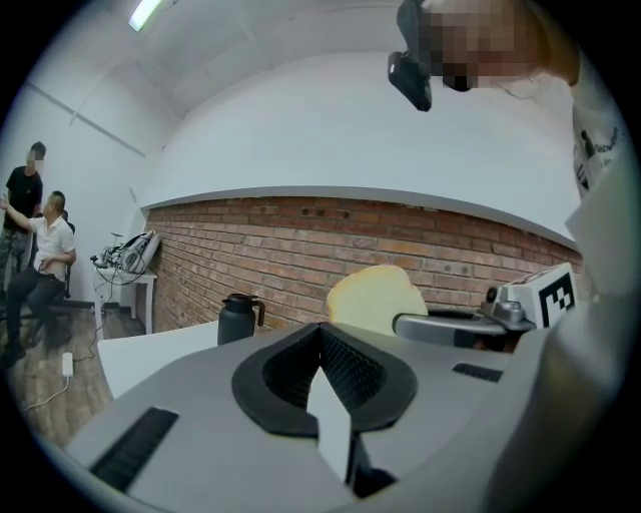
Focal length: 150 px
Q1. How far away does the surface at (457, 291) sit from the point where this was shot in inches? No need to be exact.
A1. 19

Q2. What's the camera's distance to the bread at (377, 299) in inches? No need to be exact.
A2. 6

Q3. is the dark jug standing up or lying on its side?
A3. The jug is standing upright.

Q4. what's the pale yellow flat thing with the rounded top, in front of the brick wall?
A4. It looks like a slice of bread.

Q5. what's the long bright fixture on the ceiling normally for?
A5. It's a light, used to light up the room.

